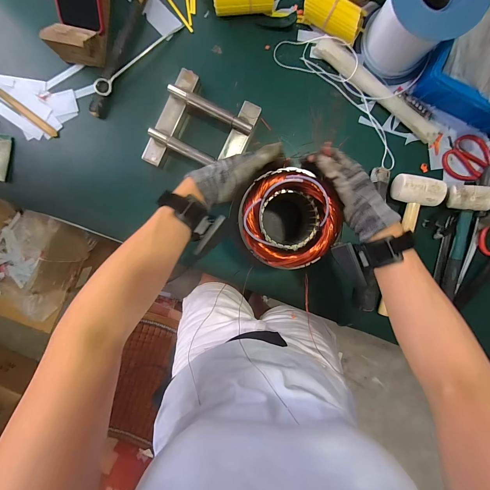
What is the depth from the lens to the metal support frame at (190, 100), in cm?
51.2
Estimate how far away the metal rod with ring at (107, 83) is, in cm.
51.2
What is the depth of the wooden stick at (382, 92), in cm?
52.2
